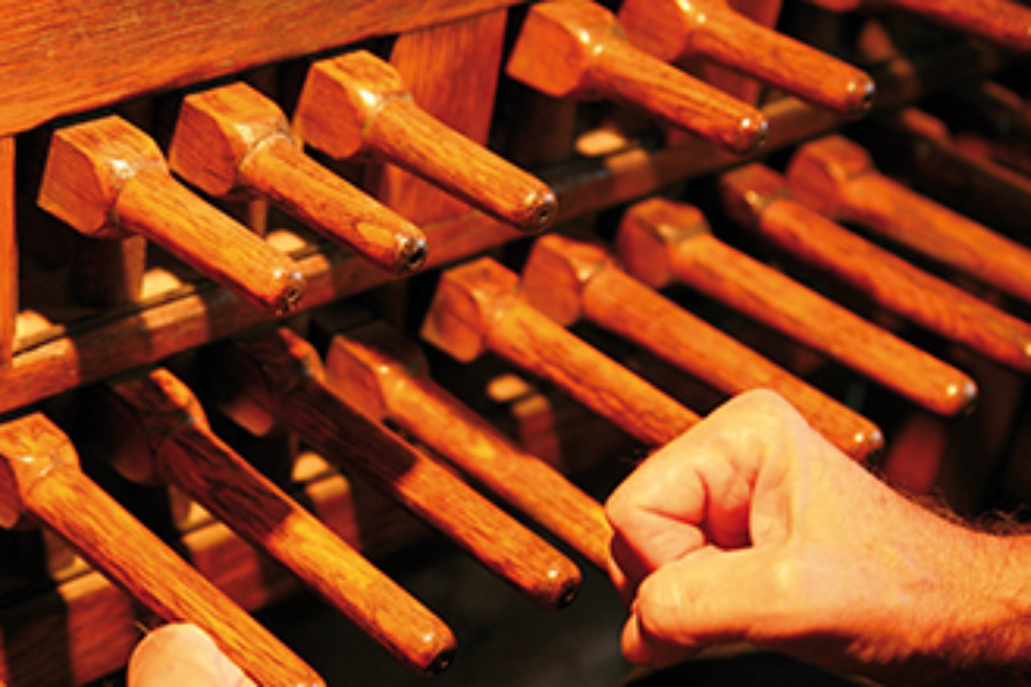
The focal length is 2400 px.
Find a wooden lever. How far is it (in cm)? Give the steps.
Position in the image: (380, 459)
Endpoints: (220, 349), (571, 594)
Apparent span = √((571 − 220)² + (594 − 349)²) = 428 px
True span ≈ 15.6 cm
Depth = focal length × true span ÷ apparent span = 2400 × 15.6 ÷ 428 = 87.5 cm
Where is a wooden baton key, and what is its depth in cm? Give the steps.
Position in the image: (261, 512)
Endpoints: (108, 390), (449, 660)
Apparent span = √((449 − 108)² + (660 − 390)²) = 435 px
True span ≈ 15.4 cm
Depth = focal length × true span ÷ apparent span = 2400 × 15.4 ÷ 435 = 85.0 cm
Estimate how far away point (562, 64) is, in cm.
91.5
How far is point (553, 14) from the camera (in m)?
0.91
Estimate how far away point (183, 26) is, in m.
0.82
